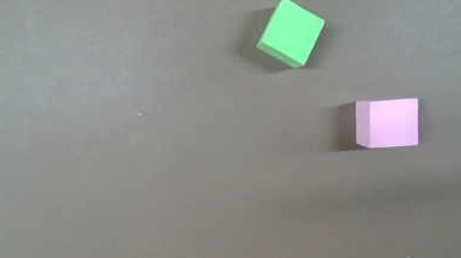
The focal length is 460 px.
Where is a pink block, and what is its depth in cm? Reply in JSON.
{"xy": [386, 123], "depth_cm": 57.7}
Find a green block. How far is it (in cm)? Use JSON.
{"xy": [293, 27], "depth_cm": 55.9}
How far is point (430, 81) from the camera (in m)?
0.63
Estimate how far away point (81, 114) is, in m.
0.63
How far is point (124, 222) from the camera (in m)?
0.65
